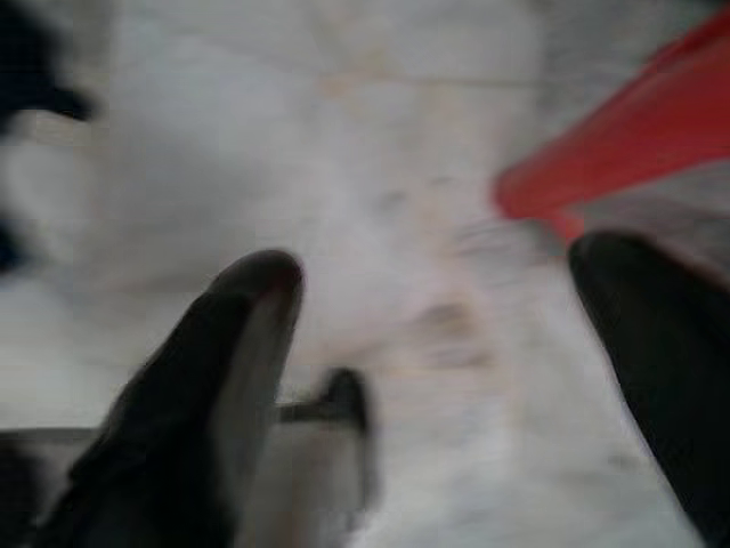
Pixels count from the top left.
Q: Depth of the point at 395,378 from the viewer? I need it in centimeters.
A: 60.5 centimeters
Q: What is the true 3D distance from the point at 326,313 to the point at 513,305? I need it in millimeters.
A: 245 millimeters
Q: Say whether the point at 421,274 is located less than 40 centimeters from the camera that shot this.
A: No
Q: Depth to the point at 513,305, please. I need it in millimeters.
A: 602 millimeters
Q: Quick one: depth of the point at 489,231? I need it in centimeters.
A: 60.1 centimeters
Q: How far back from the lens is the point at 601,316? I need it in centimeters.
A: 8.9 centimeters
